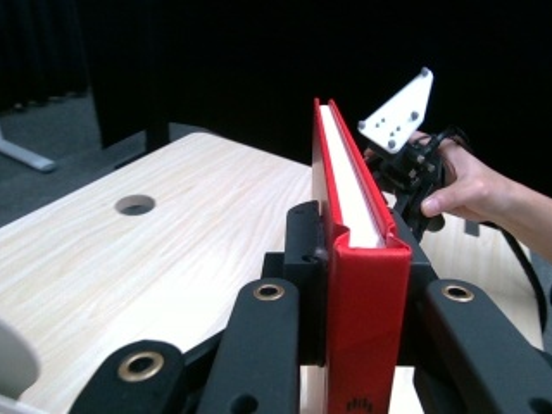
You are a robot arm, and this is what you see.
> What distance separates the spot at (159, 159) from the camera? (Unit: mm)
About 632 millimetres.
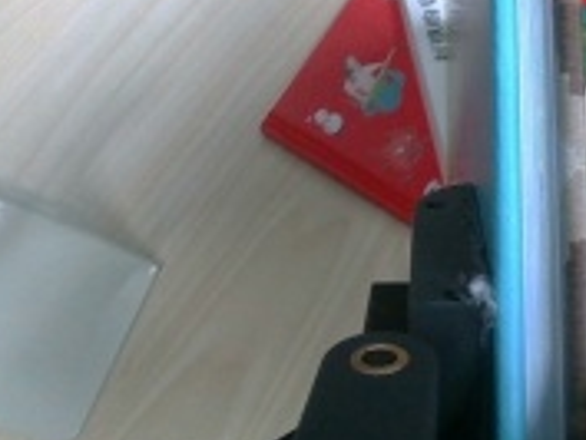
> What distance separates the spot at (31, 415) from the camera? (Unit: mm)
About 332 millimetres.
